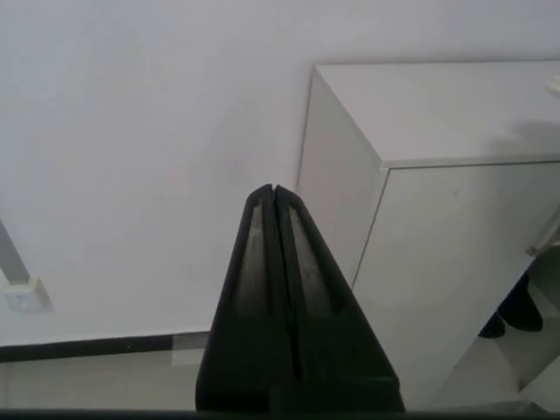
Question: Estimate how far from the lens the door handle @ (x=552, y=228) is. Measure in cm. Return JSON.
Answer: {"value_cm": 44.0}

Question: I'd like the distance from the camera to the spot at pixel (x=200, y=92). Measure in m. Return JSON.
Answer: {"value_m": 0.529}

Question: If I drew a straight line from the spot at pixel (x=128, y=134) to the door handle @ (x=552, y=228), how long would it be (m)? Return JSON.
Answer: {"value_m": 0.548}

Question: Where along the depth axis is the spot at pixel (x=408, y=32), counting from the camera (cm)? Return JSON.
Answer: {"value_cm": 54.9}

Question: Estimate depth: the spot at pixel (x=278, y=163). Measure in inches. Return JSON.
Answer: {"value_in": 24.7}

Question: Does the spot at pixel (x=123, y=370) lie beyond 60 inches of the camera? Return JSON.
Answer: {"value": false}

